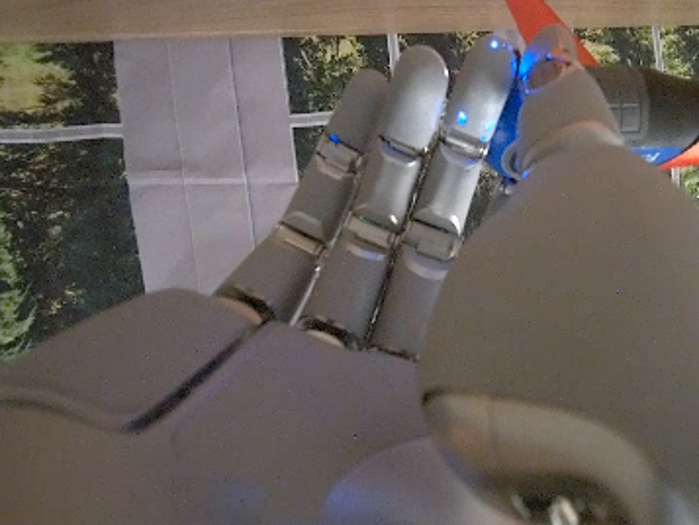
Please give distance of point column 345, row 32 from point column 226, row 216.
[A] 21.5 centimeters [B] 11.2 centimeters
A
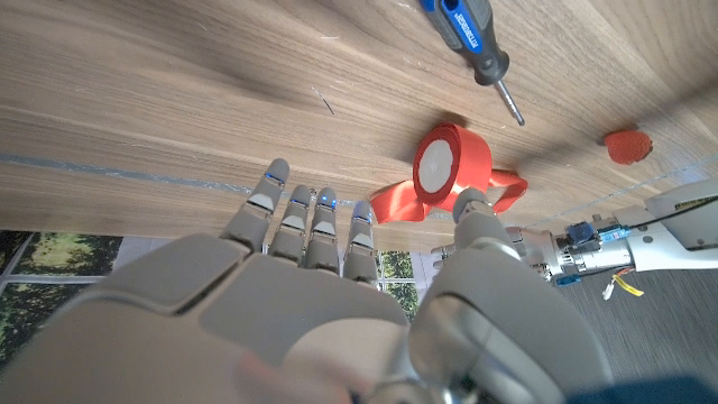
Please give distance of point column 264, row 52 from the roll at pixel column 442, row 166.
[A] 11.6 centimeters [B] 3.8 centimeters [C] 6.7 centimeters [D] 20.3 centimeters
D
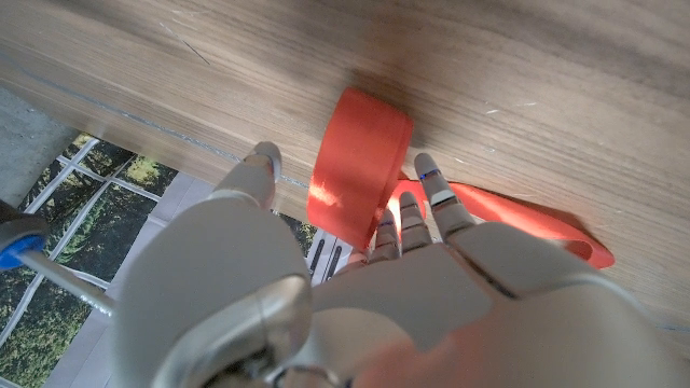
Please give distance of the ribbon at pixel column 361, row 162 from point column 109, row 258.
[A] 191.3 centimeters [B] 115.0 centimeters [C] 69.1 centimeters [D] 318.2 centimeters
C
